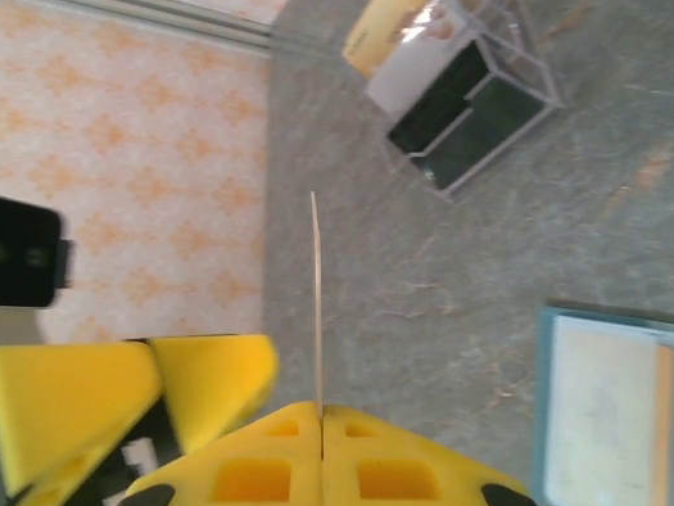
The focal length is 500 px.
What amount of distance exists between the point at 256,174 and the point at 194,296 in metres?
0.211

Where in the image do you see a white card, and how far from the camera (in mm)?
[420, 64], 311 mm

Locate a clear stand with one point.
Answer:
(462,84)

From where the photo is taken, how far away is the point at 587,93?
0.259 metres

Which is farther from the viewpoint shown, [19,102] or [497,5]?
[19,102]

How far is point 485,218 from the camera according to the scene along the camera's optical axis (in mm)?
322

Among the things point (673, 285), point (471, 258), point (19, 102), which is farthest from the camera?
point (19, 102)

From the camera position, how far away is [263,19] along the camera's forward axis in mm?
759

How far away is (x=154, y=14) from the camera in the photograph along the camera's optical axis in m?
0.706

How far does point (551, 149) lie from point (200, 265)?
56.6 cm

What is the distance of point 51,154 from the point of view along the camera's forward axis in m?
0.662

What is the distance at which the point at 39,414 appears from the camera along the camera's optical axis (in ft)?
0.376

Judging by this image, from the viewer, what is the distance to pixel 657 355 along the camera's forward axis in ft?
0.702

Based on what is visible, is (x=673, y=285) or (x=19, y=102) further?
(x=19, y=102)

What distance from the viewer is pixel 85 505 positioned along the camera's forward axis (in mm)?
180

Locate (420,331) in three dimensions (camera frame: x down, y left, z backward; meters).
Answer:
(0.059, -0.062, -0.378)

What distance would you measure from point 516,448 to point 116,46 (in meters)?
0.718

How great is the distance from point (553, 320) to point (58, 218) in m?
0.245

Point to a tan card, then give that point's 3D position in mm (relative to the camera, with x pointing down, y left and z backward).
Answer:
(392, 7), at (-157, -35, -316)

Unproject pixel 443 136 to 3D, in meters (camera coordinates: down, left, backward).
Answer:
(-0.070, -0.064, -0.303)
